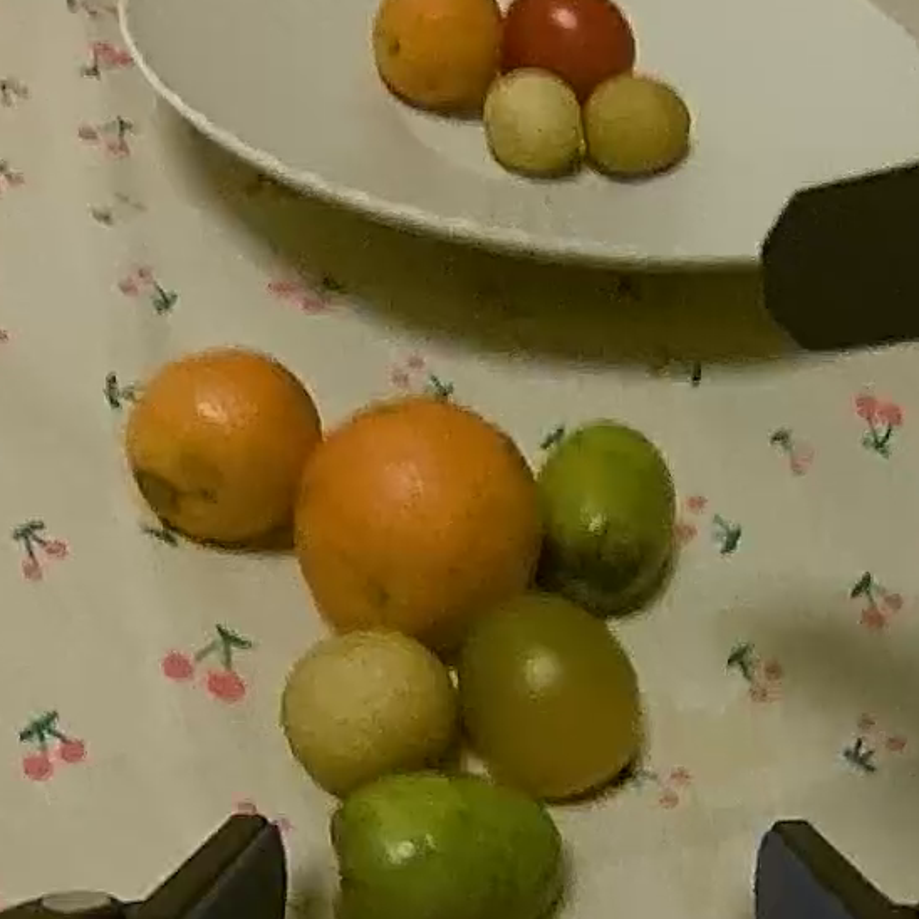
A gripper closing on the green oval fruit @ (544, 676) needs an opening of about 0.028 meters.
Seen from the camera, the green oval fruit @ (544, 676) lies at a depth of 0.191 meters.
